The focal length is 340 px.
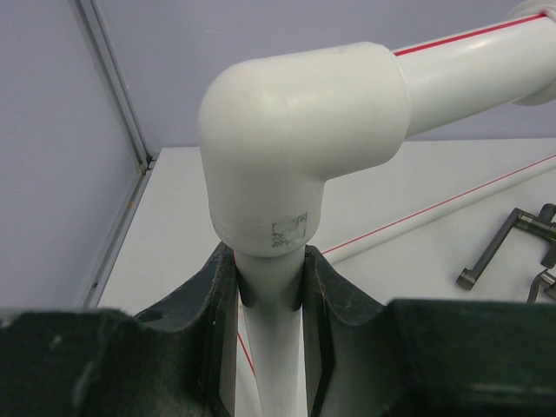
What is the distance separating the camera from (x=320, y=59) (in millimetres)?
88

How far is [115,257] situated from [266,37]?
434mm

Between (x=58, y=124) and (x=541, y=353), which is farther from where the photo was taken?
(x=58, y=124)

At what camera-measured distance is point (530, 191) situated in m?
0.592

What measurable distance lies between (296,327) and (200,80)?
0.577 metres

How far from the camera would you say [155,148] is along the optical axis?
0.723m

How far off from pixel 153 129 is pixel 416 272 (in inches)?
21.93

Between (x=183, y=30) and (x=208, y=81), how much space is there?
91 millimetres

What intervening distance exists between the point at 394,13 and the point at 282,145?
22.95 inches

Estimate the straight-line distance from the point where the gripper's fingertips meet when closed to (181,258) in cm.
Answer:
40.1

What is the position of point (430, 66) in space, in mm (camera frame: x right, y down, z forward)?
(44, -42, 99)

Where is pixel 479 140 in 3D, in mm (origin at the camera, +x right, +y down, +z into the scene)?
(416, -146, 702)

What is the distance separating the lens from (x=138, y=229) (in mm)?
562

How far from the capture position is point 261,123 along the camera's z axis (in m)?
0.080

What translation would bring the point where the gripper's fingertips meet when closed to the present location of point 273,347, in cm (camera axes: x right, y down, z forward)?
(0.1, 4.0, -0.4)

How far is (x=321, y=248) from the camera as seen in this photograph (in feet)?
1.712

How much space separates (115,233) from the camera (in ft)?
1.943

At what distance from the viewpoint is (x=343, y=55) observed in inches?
3.52

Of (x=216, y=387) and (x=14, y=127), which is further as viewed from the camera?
(x=14, y=127)

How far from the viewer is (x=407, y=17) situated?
1.800 feet

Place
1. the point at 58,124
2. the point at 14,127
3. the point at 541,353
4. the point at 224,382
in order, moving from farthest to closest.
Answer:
1. the point at 58,124
2. the point at 14,127
3. the point at 224,382
4. the point at 541,353

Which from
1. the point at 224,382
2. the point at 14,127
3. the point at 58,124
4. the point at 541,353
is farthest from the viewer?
the point at 58,124

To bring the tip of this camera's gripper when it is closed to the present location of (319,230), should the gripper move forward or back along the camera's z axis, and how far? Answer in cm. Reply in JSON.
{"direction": "forward", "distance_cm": 39.7}

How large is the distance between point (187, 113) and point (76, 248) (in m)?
0.317

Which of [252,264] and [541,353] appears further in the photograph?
[252,264]

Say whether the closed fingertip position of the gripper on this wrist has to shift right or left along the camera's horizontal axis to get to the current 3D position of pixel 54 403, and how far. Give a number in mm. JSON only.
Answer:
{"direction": "left", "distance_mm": 16}

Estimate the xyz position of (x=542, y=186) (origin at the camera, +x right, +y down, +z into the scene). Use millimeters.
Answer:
(470, -43, 601)
